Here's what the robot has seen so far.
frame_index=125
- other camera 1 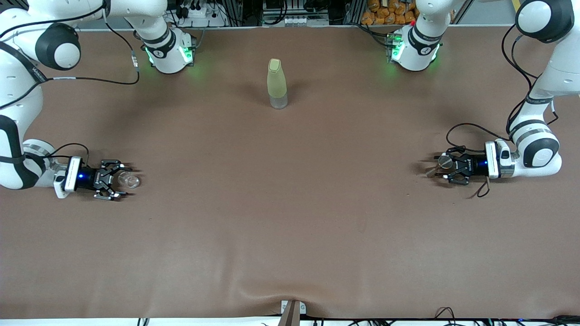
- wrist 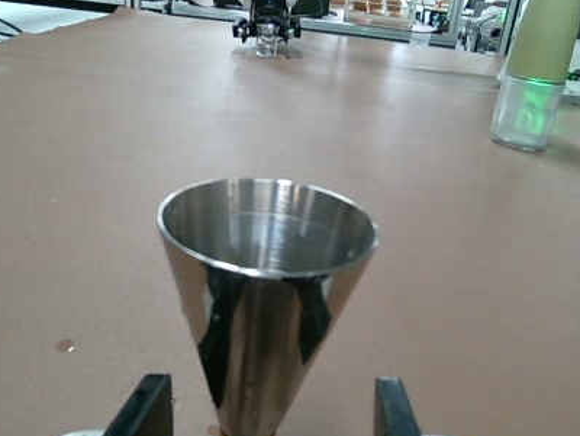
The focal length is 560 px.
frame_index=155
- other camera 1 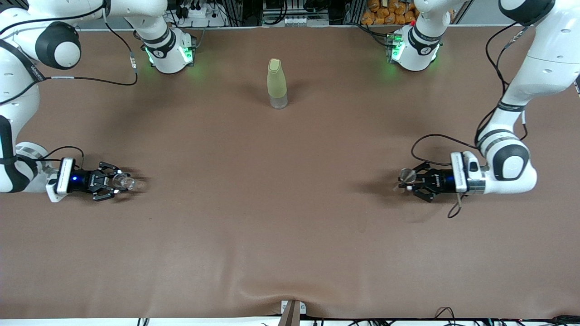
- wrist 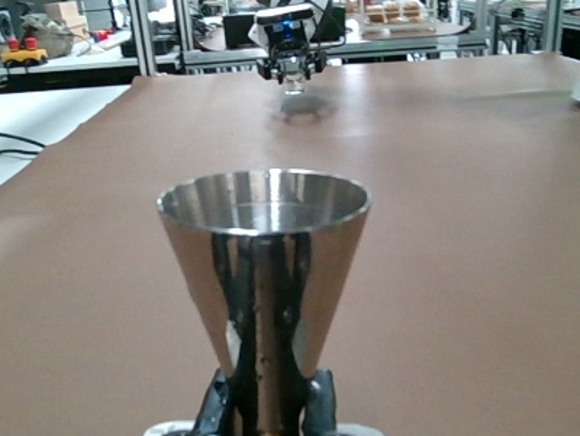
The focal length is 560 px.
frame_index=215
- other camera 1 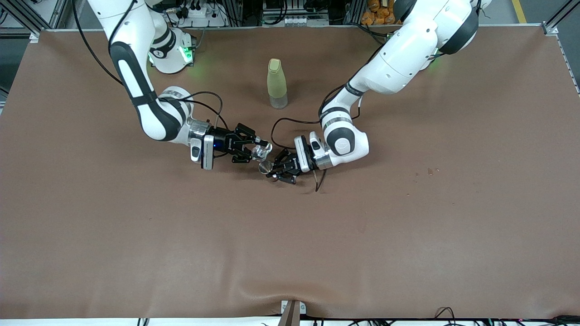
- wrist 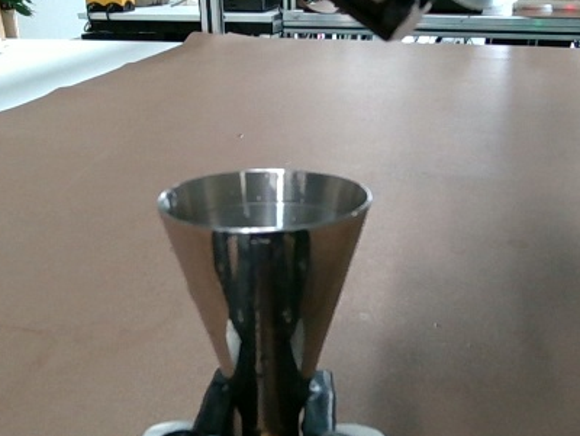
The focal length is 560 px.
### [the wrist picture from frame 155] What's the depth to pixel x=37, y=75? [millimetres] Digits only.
2134

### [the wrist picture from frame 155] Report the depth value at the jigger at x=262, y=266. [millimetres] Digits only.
106

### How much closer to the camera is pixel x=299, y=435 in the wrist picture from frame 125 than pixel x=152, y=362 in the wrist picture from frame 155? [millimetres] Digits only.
184

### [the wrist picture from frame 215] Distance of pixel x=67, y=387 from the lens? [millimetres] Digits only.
250

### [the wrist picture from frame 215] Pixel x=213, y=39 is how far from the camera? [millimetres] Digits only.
1202

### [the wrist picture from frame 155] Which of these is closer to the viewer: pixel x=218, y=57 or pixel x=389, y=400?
pixel x=389, y=400

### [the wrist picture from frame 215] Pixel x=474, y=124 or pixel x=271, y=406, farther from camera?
pixel x=474, y=124

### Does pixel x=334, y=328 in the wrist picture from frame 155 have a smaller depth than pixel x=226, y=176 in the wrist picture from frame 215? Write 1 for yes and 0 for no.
0

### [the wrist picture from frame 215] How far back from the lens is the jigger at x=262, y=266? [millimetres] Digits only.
105

